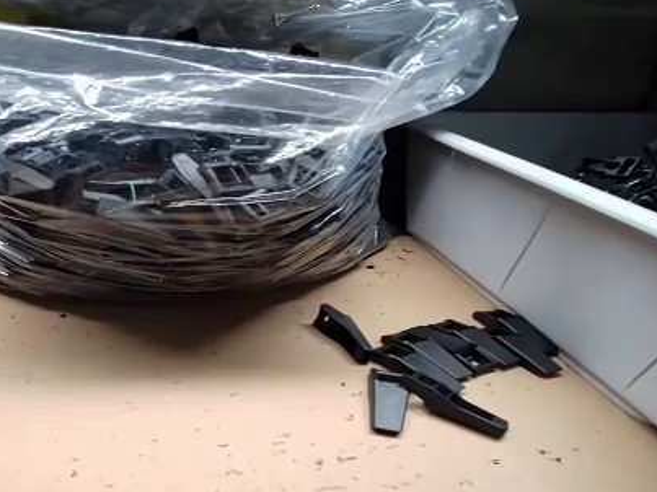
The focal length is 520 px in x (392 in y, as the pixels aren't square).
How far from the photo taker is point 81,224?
0.769 ft

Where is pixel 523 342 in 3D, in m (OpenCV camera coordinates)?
(0.115, 0.080, 0.352)

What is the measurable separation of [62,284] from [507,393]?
0.888ft

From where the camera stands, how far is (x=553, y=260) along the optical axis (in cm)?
36.7

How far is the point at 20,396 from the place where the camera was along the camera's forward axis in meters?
0.228

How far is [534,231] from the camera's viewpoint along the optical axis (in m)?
0.384

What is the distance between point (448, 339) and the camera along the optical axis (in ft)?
1.121

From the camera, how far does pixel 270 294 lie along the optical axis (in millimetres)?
377

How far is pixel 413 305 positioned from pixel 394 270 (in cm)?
6.7

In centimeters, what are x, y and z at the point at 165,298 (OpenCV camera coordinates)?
(-10.9, 4.4, 34.8)

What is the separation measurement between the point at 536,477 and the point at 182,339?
20.4cm

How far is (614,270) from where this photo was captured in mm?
326

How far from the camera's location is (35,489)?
6.85 inches

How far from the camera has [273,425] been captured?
0.245 metres

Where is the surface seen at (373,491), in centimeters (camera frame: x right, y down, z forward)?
(2.3, 14.0, 21.5)
